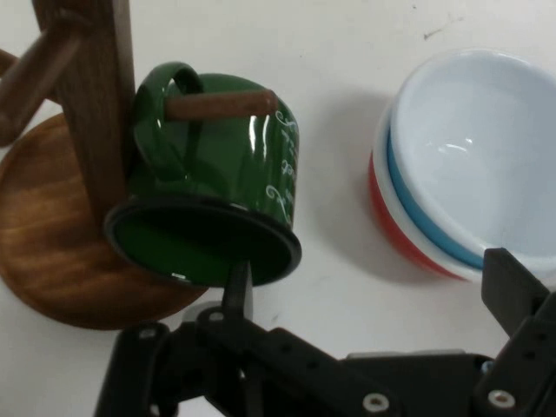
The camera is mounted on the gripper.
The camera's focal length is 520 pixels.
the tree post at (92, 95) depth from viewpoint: 7.3 in
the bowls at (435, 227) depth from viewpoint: 11.4 in
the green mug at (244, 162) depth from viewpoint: 8.7 in
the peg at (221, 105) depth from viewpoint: 7.7 in
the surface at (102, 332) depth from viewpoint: 11.9 in
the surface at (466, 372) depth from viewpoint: 4.2 in
